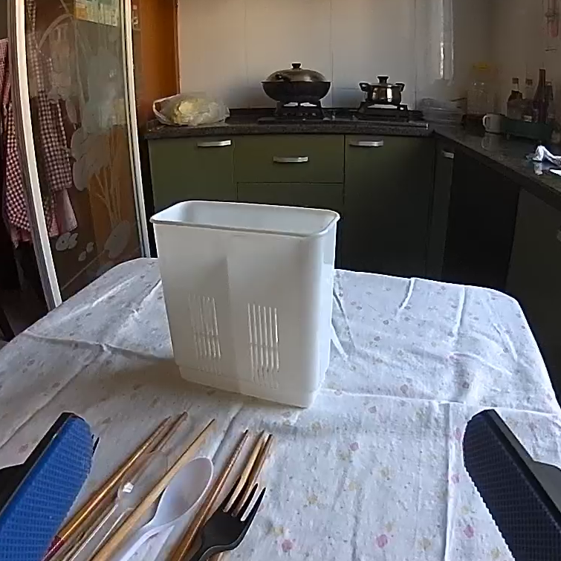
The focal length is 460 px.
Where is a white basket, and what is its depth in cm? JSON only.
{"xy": [244, 274], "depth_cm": 34.0}
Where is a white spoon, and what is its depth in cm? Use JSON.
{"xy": [191, 482], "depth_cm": 30.7}
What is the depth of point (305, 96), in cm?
197.0
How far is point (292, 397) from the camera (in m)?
0.381
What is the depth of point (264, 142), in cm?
188.2
